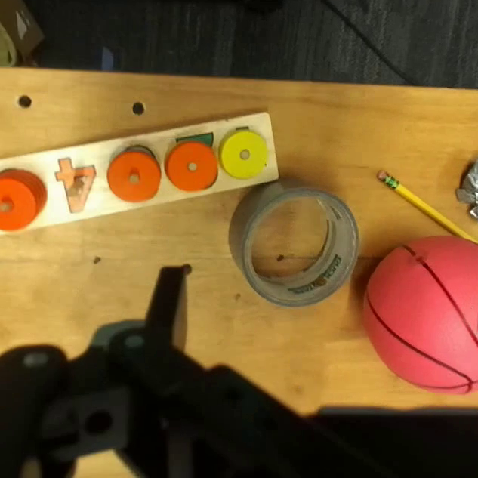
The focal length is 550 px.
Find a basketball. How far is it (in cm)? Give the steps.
Pixel: (430, 313)
Edge pixels: (434, 236), (437, 392)
Size in the image = sqrt((437 - 434)**2 + (392 - 236)**2) = 156 px
Real size ~ 11.0 cm
Distance from the camera = focal length * real size / size in the image = 550 * 11.0 / 156 = 38.8 cm
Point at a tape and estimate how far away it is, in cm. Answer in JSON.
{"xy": [343, 260], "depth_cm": 41.9}
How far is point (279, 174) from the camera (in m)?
0.440
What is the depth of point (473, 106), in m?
0.459
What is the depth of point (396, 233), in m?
0.471
